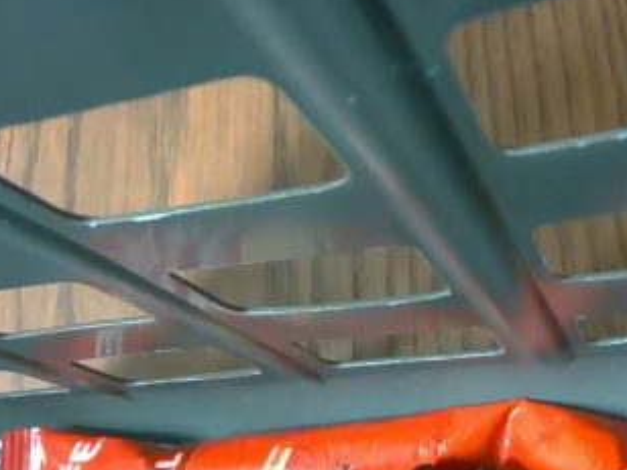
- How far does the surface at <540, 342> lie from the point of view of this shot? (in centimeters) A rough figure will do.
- 9 cm
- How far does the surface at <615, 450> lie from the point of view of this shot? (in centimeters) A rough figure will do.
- 9 cm
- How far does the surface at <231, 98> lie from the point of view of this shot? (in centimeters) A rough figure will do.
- 18 cm
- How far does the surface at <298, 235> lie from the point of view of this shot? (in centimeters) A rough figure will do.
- 7 cm
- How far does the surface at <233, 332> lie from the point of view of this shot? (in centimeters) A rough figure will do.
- 10 cm
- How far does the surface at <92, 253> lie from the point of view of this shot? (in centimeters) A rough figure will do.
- 8 cm
